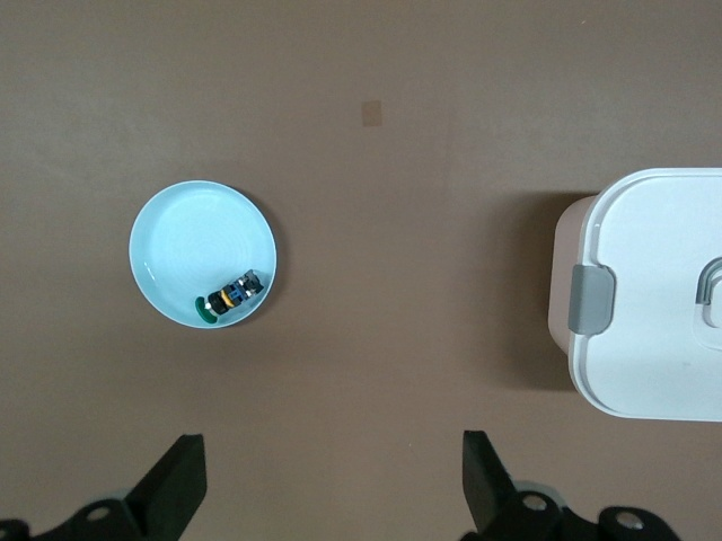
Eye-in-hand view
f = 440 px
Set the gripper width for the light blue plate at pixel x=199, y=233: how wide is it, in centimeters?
Around 18.1 centimeters, I'd say.
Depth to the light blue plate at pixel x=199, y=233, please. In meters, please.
Roughly 0.548 meters.
